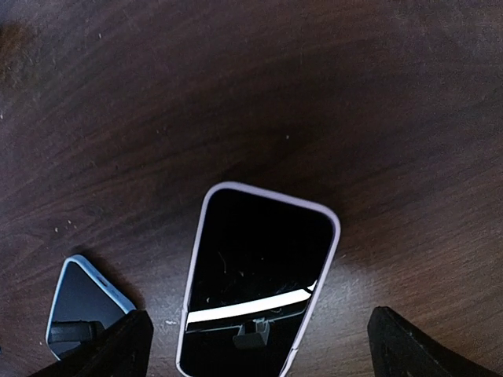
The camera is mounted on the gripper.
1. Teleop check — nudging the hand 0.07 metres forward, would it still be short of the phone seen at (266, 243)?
no
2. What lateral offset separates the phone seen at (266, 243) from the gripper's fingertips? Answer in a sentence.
The lateral shift required before the jaws line up with the phone seen at (266, 243) is 0.004 metres right.
